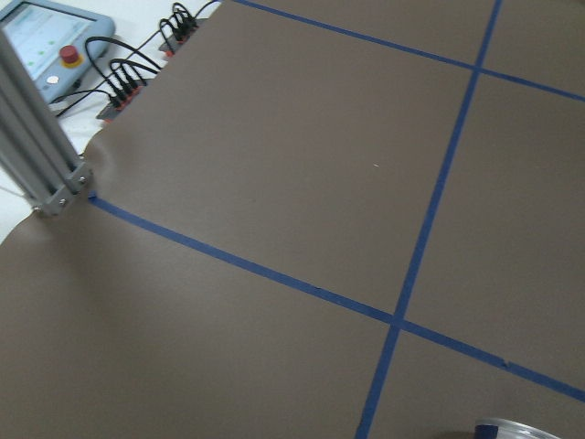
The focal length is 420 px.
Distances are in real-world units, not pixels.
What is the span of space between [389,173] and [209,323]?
26.4cm

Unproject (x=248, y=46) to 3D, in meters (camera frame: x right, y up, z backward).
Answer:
(-0.064, 0.252, -0.611)

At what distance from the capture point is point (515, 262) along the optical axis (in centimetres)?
44.3

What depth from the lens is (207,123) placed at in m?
0.535

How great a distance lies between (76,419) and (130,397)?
4.7cm

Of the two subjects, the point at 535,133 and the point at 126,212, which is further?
the point at 535,133

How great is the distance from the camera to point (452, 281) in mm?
431

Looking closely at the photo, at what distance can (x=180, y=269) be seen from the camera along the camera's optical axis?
1.423 feet

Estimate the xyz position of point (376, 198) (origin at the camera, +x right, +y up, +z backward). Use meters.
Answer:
(0.095, 0.025, -0.481)

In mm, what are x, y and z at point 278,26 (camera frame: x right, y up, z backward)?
(-21, 290, -634)

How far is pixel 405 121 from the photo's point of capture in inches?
21.33

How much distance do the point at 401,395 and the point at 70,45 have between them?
0.718m

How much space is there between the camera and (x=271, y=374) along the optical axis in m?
0.383

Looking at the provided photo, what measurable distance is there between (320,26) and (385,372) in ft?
1.643

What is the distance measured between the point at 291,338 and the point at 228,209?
0.158 m

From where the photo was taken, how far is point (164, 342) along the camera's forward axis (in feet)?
1.299

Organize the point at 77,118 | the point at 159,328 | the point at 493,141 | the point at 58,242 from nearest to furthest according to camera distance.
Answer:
the point at 159,328 < the point at 58,242 < the point at 493,141 < the point at 77,118

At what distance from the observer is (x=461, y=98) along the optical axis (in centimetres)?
56.4

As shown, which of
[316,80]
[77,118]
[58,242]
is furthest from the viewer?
[77,118]

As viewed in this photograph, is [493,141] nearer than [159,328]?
No

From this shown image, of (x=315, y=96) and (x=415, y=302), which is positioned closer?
(x=415, y=302)

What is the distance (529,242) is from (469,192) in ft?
0.272

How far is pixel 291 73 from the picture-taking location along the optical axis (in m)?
0.583
